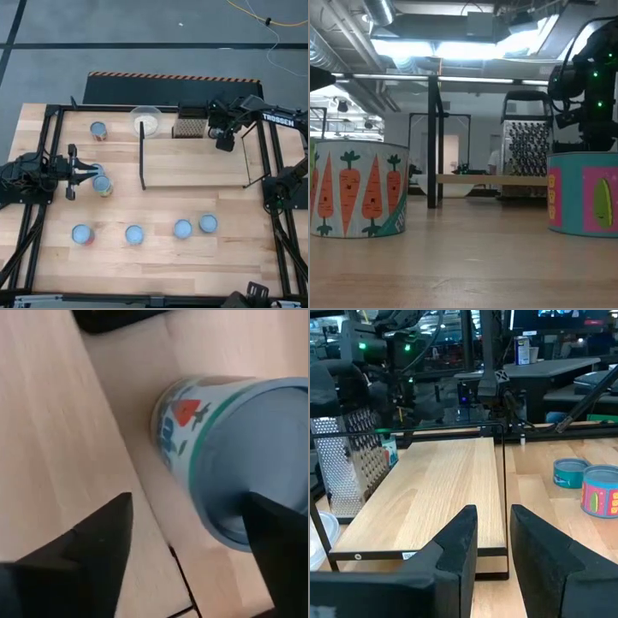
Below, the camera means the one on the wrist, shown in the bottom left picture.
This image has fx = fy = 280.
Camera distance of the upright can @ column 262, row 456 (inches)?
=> The depth is 3.9 in.
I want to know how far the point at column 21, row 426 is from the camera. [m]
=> It's about 0.116 m away.
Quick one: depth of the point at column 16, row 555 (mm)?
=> Close to 135 mm.
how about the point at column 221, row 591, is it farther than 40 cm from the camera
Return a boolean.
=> false
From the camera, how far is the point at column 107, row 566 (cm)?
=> It's about 7.9 cm away.
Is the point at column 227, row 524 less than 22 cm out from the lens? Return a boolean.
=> true
